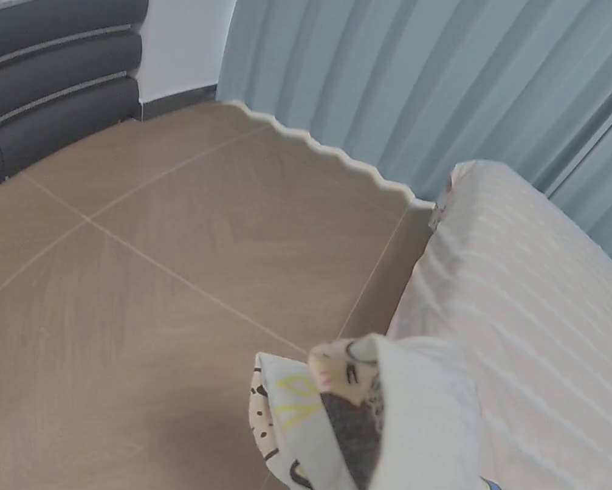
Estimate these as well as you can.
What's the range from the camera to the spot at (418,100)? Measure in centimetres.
130 centimetres

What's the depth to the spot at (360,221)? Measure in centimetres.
125 centimetres

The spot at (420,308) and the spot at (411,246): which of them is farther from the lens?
the spot at (411,246)

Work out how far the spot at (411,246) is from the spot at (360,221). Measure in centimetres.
23 centimetres

